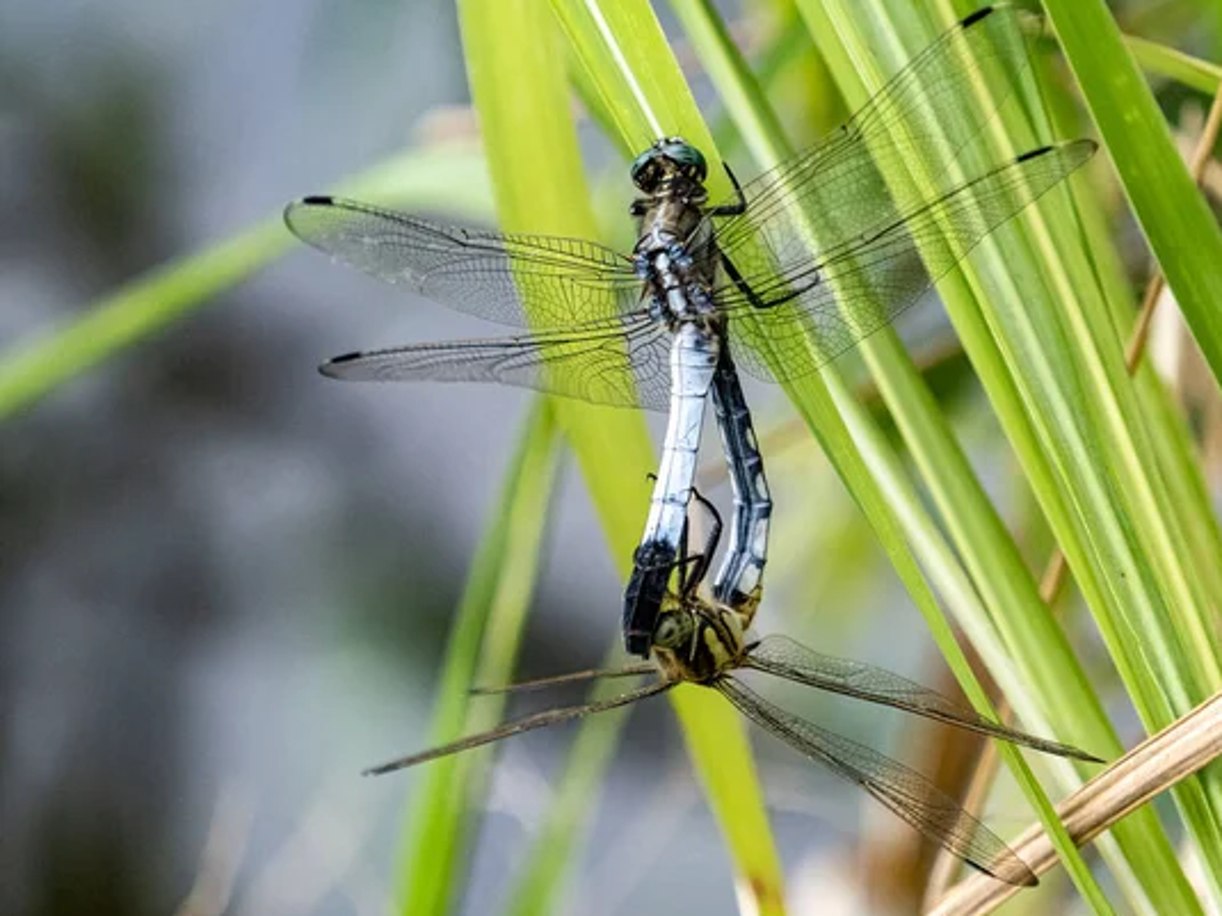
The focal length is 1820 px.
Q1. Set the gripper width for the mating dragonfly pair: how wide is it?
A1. Roughly 0.092 meters

